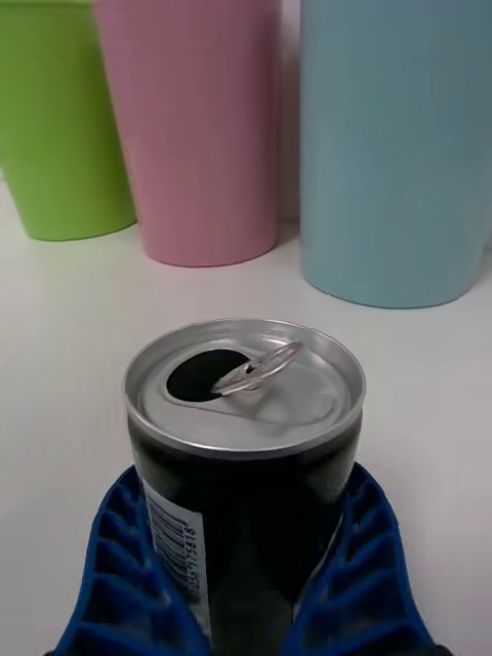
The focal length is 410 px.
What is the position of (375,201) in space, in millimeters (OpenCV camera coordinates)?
(90, -87, 270)

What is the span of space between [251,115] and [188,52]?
67 millimetres

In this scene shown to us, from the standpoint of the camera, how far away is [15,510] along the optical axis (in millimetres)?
178

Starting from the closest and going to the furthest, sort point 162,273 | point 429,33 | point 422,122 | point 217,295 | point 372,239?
1. point 429,33
2. point 422,122
3. point 372,239
4. point 217,295
5. point 162,273

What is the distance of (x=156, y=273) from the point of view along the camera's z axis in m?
0.38

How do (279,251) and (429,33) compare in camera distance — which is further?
(279,251)

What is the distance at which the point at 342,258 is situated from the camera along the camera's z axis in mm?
305

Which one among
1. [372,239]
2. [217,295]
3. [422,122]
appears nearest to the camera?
[422,122]

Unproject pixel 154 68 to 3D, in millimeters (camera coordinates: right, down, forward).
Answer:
(-65, -197, 298)

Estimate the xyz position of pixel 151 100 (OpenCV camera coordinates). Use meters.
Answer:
(-0.071, -0.181, 0.313)

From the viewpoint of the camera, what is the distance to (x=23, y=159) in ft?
1.38

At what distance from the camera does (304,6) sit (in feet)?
0.83

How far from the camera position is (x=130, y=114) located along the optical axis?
32.9cm

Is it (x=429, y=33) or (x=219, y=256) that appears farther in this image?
(x=219, y=256)

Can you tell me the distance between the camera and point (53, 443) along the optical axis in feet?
0.69

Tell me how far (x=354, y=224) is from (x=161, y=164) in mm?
171

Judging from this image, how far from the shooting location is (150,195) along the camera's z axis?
364 millimetres

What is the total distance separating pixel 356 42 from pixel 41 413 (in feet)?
0.92

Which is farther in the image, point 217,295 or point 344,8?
point 217,295

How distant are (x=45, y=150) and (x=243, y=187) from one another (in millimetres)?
220

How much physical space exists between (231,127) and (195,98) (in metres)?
0.04

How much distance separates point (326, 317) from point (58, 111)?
0.34 meters

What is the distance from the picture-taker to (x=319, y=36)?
24.6cm
